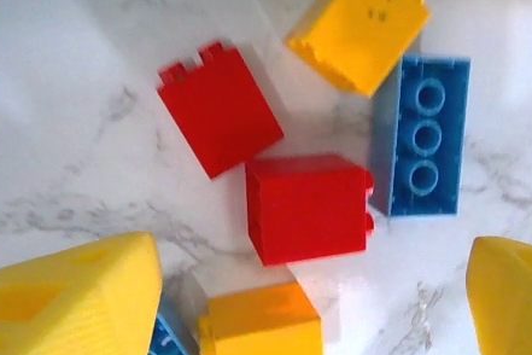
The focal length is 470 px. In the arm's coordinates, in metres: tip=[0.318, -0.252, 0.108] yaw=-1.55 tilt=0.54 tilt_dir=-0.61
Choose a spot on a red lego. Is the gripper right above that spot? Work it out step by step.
Red lego: pixel (216, 103)
Going straight down, the gripper lands at: (246, 182)
Gap right in the picture ≈ -0.009 m
Gap up in the picture ≈ 0.026 m
Picture right, in the arm's axes = (cos(yaw), sin(yaw)) = (cos(-1.55), sin(-1.55)) = (0.021, -1.000)
Picture up, in the arm's axes = (-sin(yaw), cos(yaw)) = (1.000, 0.021)
Move = gap right × picture right + gap up × picture up = -0.009 × (0.021, -1.000) + 0.026 × (1.000, 0.021) = (0.026, 0.010) m
Goal = tip + move = (0.318, -0.252) + (0.026, 0.010) = (0.344, -0.242) m
Length of the move = √(0.026² + 0.010²) = 0.028 m
Lined up (within 0.02 m)? 0.028 ≥ 0.02, so no
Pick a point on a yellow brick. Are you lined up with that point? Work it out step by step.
Yellow brick: pixel (261, 335)
Going straight down, the gripper lands at: (246, 182)
Gap right in the picture ≈ 0.003 m
Gap up in the picture ≈ -0.053 m
Picture right, in the arm's axes = (cos(yaw), sin(yaw)) = (cos(-1.55), sin(-1.55)) = (0.021, -1.000)
Picture up, in the arm's axes = (-sin(yaw), cos(yaw)) = (1.000, 0.021)
Move = gap right × picture right + gap up × picture up = 0.003 × (0.021, -1.000) + (-0.053) × (1.000, 0.021) = (-0.053, -0.004) m
Goal = tip + move = (0.318, -0.252) + (-0.053, -0.004) = (0.265, -0.256) m
Length of the move = √((-0.053)² + (-0.004)²) = 0.053 m
Lined up (within 0.02 m)? 0.053 ≥ 0.02, so no
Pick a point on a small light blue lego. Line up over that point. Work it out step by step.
Small light blue lego: pixel (420, 108)
Going straight down, the gripper lands at: (246, 182)
Gap right in the picture ≈ 0.069 m
Gap up in the picture ≈ 0.024 m
Picture right, in the arm's axes = (cos(yaw), sin(yaw)) = (cos(-1.55), sin(-1.55)) = (0.021, -1.000)
Picture up, in the arm's axes = (-sin(yaw), cos(yaw)) = (1.000, 0.021)
Move = gap right × picture right + gap up × picture up = 0.069 × (0.021, -1.000) + 0.024 × (1.000, 0.021) = (0.025, -0.068) m
Goal = tip + move = (0.318, -0.252) + (0.025, -0.068) = (0.343, -0.320) m
Length of the move = √(0.025² + (-0.068)²) = 0.072 m
Lined up before the move (within 0.02 m)? 0.072 ≥ 0.02, so no
